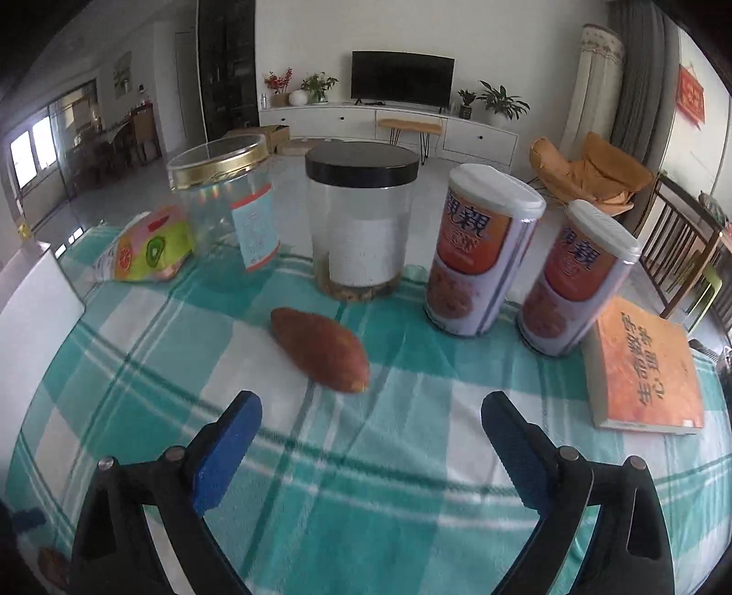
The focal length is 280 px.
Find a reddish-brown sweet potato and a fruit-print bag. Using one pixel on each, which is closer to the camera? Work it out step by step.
Reddish-brown sweet potato: at (320, 350), depth ≈ 16.3 cm
Fruit-print bag: at (147, 252), depth ≈ 22.2 cm
Comparison: 16.3 < 22.2
Closer: reddish-brown sweet potato
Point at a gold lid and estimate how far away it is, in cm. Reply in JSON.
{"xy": [221, 172], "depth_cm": 16.7}
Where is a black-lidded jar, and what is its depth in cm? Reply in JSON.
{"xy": [362, 220], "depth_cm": 17.6}
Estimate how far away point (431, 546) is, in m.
0.12
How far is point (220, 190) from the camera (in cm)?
17.5
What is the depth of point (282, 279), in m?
0.25
